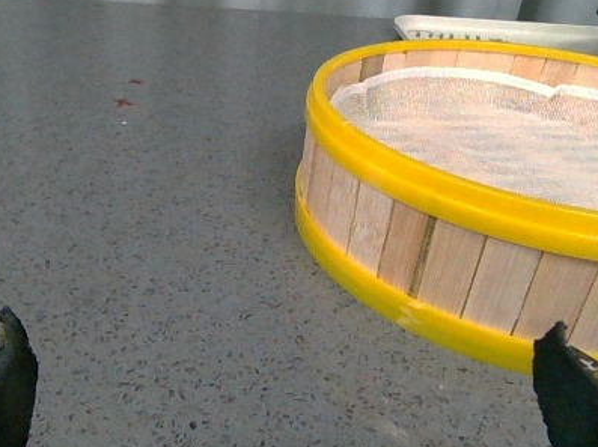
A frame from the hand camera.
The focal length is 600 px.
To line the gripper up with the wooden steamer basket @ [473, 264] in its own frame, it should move 3.1 inches to the right and 1.8 inches down.
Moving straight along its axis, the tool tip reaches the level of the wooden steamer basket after 3.8 inches.
